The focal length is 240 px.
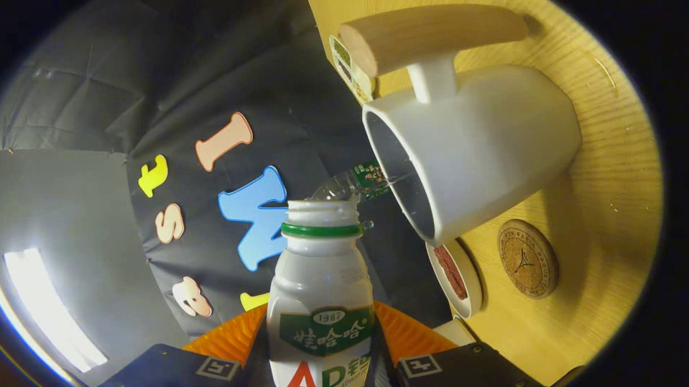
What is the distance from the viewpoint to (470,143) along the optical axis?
68mm

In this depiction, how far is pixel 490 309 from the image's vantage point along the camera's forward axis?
0.844 ft

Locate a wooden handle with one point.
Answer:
(431, 34)

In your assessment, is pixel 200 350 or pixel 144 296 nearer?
pixel 200 350

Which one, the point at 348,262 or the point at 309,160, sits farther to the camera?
the point at 309,160

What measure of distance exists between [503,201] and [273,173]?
81.5cm

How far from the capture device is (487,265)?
24.0cm

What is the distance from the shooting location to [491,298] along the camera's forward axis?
245 mm

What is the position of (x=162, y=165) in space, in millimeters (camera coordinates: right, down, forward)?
(-938, -189, 950)

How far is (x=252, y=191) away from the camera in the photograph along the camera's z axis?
827mm

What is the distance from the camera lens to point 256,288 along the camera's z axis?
2.515 feet

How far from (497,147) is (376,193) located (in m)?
0.267

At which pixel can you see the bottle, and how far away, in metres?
[320,322], 0.086 metres

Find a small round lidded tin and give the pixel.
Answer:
(457, 277)

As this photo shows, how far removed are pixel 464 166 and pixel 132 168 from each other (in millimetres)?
1641

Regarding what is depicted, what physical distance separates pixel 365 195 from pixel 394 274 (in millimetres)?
451

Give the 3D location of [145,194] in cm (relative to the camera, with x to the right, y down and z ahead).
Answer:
(-110.1, -1.5, 97.0)

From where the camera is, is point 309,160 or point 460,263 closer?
point 460,263

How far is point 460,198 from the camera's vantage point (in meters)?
0.071

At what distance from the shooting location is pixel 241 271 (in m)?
0.788

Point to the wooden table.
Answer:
[611, 156]
